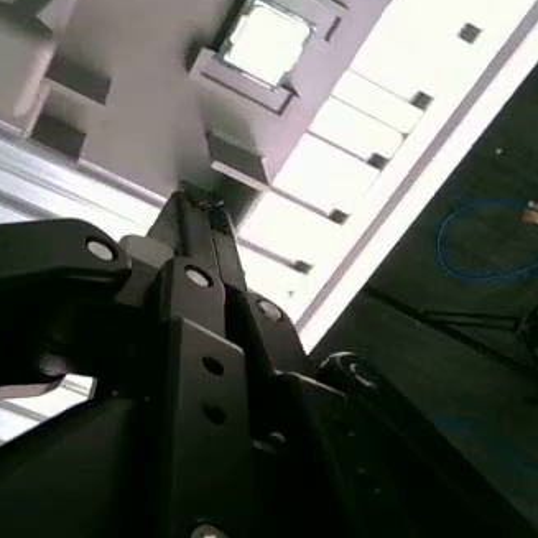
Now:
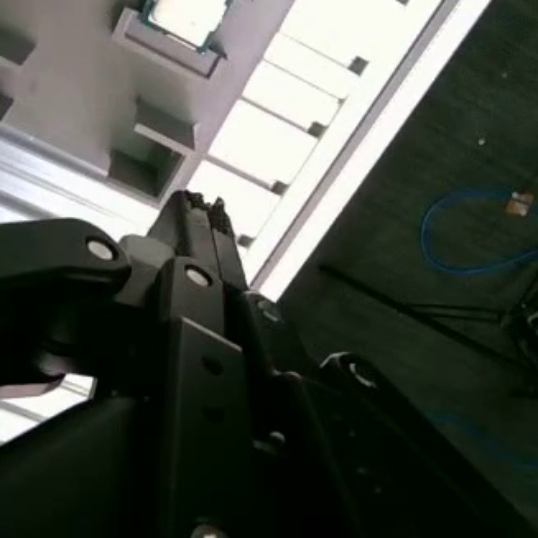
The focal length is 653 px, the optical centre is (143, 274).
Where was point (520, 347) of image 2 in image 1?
[536, 355]
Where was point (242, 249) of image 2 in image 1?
[300, 275]
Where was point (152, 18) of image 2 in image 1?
[228, 58]
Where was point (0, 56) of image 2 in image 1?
[78, 93]
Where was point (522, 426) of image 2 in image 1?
[535, 432]
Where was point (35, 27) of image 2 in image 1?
[111, 64]
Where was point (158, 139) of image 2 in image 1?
[229, 172]
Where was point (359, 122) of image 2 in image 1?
[421, 155]
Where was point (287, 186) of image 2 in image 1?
[346, 215]
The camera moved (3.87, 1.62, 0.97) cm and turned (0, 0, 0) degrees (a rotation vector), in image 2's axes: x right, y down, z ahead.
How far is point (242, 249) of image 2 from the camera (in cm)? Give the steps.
Same point in image 1: (300, 275)
Lens distortion: small
Without the rotation = (300, 275) rotated by (0, 0, 0) degrees = (300, 275)
Disparity in x = 300 - 242 = 58 px
Pixels from centre = 300 - 143 = 157 px
Depth = (focal length × move right - pixels from centre × move ahead) / disparity = (653 × 3.87 - 157 × 0.97) / 58 = (2527.11 - 152.29) / 58 = 2374.82 / 58 = 40.9 cm
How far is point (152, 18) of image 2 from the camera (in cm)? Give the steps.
Same point in image 1: (228, 58)
Lens distortion: small
Without the rotation = (228, 58) rotated by (0, 0, 0) degrees = (228, 58)
Disparity in x = 228 - 152 = 76 px
Pixels from centre = 228 - 143 = 85 px
Depth = (focal length × move right - pixels from centre × move ahead) / disparity = (653 × 3.87 - 85 × 0.97) / 76 = (2527.11 - 82.45) / 76 = 2444.66 / 76 = 32.2 cm
